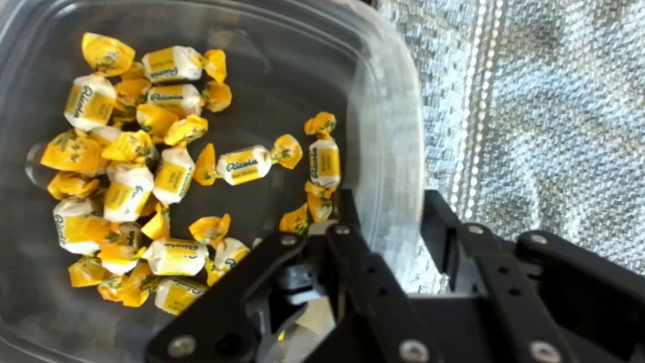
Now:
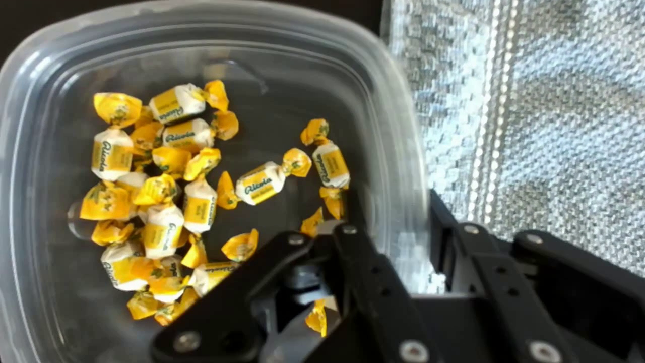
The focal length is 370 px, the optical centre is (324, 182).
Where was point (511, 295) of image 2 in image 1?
on the gripper
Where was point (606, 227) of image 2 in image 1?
hidden
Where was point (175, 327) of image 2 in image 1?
on the gripper
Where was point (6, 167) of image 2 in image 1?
out of view
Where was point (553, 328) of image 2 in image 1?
on the gripper
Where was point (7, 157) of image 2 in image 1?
out of view
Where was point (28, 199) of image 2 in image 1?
out of view
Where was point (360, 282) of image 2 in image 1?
on the gripper
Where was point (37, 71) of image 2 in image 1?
out of view
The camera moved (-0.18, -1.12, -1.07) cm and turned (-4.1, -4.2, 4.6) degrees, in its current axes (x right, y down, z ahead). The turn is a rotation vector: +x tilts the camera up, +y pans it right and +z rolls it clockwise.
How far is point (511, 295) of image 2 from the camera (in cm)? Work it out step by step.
In image 1: it moves with the camera, so can't triangulate
Depth ~ 8.7 cm
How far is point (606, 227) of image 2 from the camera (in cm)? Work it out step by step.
In image 1: hidden, so can't triangulate
Depth ~ 19.0 cm
